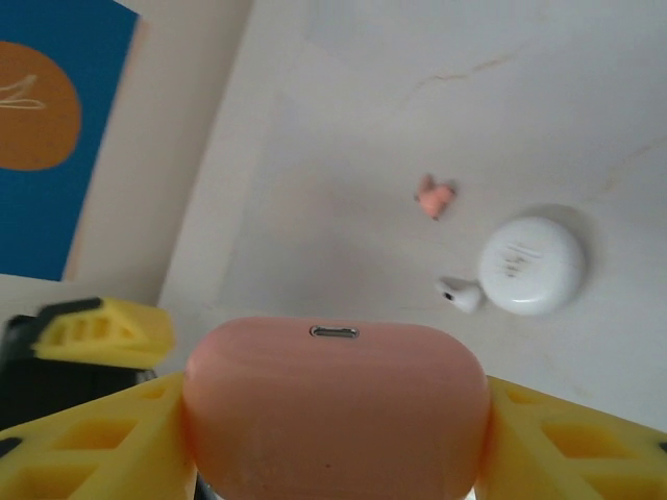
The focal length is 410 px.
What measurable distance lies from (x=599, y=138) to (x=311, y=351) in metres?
0.201

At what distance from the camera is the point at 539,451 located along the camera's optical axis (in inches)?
2.41

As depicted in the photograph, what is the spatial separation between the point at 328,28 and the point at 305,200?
0.190m

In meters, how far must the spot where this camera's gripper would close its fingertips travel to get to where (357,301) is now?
0.212

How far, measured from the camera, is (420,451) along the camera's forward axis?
71 millimetres

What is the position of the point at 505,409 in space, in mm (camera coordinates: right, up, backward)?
(32, -29, -74)

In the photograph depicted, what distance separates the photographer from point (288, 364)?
0.072m

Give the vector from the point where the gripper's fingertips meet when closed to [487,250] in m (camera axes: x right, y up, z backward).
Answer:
(0.080, 0.033, -0.120)

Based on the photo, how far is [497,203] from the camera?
0.236m

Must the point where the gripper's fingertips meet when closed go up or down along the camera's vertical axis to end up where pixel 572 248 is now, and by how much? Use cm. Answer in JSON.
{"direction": "up", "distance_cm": 3.4}

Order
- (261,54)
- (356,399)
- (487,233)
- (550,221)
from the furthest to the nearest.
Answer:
(261,54)
(487,233)
(550,221)
(356,399)

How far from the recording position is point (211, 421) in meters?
0.072

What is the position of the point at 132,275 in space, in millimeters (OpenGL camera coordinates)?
(-326, -42, -670)

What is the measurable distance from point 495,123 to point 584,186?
7.0 centimetres

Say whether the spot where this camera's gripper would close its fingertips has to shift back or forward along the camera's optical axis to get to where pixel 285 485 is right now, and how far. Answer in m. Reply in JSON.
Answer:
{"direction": "back", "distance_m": 0.021}

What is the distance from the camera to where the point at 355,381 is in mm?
70

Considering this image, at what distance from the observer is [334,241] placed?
34.2cm

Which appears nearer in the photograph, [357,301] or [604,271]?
[604,271]

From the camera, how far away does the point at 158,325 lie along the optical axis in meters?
0.185

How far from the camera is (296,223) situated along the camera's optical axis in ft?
1.280

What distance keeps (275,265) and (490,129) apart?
234 mm

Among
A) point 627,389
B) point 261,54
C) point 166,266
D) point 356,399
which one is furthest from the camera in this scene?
point 166,266

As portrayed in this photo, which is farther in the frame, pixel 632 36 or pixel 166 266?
pixel 166 266

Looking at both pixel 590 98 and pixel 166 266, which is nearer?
pixel 590 98

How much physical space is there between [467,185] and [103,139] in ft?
1.835

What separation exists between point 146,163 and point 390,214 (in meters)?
0.492

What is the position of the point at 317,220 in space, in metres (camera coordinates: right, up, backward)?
(-0.013, 0.026, -0.366)
